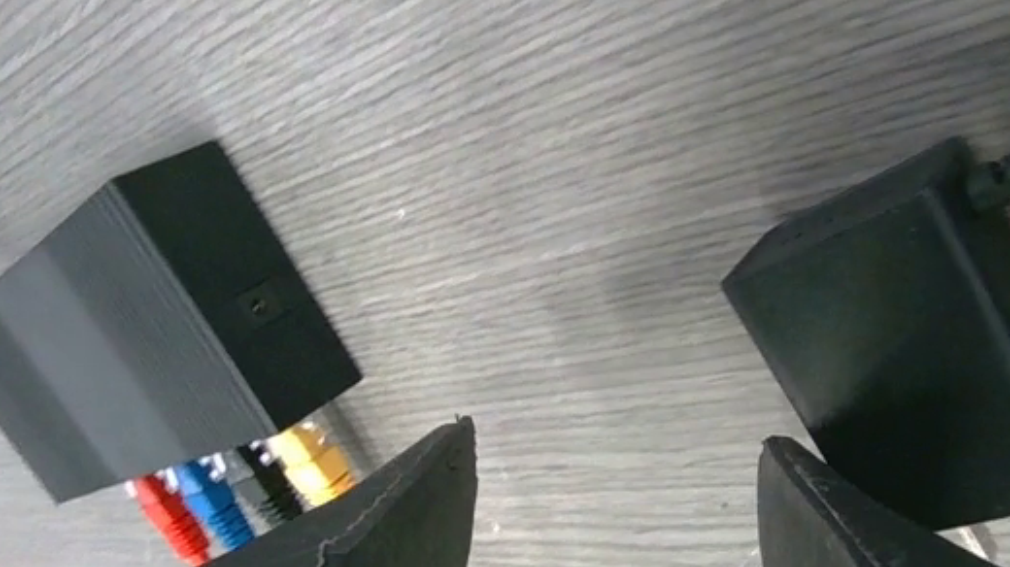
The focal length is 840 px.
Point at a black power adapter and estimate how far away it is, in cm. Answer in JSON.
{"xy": [884, 292], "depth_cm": 11.7}
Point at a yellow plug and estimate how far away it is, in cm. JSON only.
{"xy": [319, 474], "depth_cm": 21.4}
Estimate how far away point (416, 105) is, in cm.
16.4
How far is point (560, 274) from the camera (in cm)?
16.8
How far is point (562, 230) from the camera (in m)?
0.162
